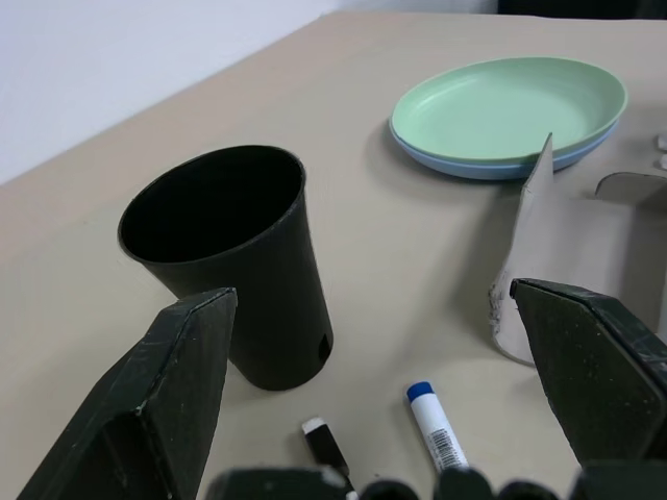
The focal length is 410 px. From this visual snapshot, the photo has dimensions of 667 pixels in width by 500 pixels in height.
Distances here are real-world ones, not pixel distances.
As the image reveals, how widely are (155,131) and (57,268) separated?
239 millimetres

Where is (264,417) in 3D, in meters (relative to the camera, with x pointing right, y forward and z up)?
(-0.037, 0.221, -0.089)

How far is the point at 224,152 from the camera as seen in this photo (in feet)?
0.658

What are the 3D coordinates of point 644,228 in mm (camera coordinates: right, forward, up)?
(194, 252, 15)

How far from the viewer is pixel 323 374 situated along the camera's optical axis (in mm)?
233

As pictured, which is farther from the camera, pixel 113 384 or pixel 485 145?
pixel 485 145

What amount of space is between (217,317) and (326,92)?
46.0cm

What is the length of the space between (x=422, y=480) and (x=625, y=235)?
194 millimetres

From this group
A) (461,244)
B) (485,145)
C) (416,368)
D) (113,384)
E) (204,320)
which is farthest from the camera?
(485,145)

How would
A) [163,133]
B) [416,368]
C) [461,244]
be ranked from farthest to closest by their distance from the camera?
1. [163,133]
2. [461,244]
3. [416,368]

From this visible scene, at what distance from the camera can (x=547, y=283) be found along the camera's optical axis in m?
0.095

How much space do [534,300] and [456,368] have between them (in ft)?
0.448

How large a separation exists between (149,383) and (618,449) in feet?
0.250

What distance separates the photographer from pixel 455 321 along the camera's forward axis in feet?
0.789

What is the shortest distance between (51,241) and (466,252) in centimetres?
36.2

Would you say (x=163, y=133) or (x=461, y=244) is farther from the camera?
(x=163, y=133)

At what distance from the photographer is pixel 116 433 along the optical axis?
2.21 inches

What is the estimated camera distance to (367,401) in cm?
21.6

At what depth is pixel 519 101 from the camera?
38.8cm

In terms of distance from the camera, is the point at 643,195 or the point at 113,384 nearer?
the point at 113,384

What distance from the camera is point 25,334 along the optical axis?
11.62 inches

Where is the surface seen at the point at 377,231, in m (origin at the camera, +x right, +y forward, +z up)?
(0.033, 0.303, 0.015)

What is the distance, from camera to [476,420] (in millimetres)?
199
